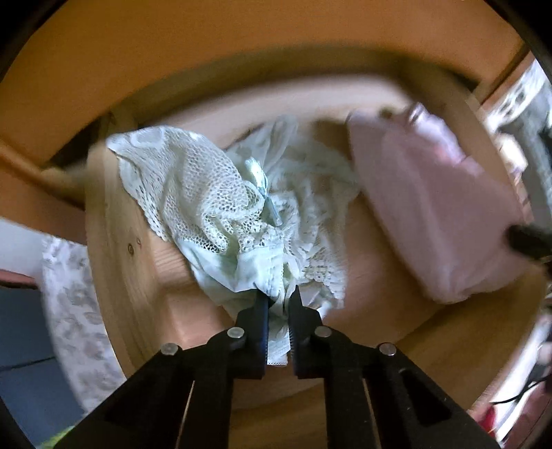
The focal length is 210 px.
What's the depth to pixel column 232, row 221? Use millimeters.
Maybe 112 mm.
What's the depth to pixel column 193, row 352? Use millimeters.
Maybe 67 mm.
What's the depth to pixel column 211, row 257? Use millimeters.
Maybe 113 mm.
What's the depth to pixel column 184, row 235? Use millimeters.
Maybe 116 mm.
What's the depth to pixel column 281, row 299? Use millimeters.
Maybe 102 mm.
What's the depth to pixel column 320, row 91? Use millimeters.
Maybe 151 mm.
